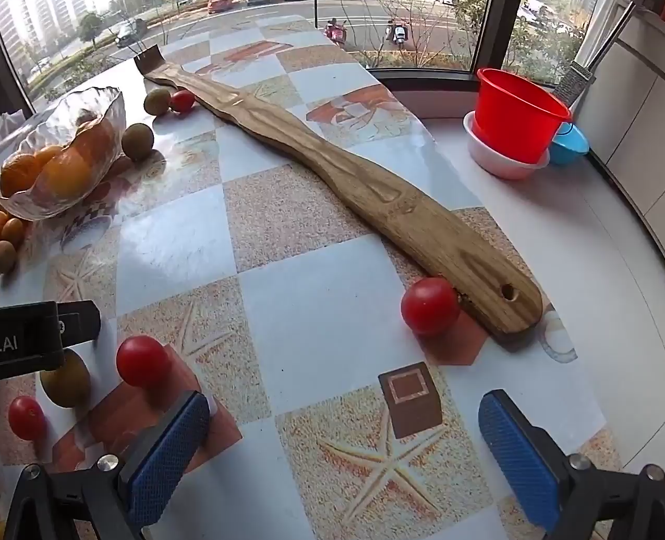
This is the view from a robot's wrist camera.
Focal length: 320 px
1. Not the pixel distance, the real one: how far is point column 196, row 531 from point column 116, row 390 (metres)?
It comes to 0.074 metres.
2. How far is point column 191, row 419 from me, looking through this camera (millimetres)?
About 91 millimetres from the camera.
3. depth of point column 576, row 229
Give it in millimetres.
Looks like 524 millimetres.
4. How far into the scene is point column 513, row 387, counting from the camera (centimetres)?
Somewhere near 11.4 centimetres.
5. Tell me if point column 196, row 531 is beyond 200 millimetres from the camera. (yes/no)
no
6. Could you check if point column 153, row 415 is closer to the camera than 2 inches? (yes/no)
no
